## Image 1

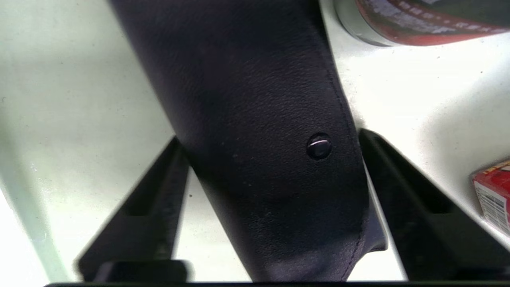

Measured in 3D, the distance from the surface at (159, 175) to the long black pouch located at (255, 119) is 3.8 centimetres.
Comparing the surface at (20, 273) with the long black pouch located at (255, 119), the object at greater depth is the surface at (20, 273).
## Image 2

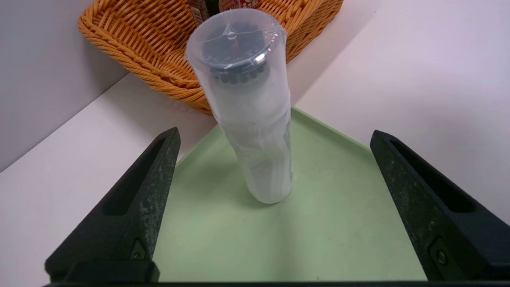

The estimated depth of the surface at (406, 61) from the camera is 27.9 centimetres.
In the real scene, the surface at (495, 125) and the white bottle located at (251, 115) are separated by 24.4 centimetres, point to point.
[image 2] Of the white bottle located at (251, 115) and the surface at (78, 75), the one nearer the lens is the white bottle located at (251, 115).
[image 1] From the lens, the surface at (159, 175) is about 8.9 centimetres away.
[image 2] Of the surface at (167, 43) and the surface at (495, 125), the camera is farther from the surface at (167, 43).
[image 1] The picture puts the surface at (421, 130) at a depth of 12.4 centimetres.
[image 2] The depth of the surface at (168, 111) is 29.3 centimetres.
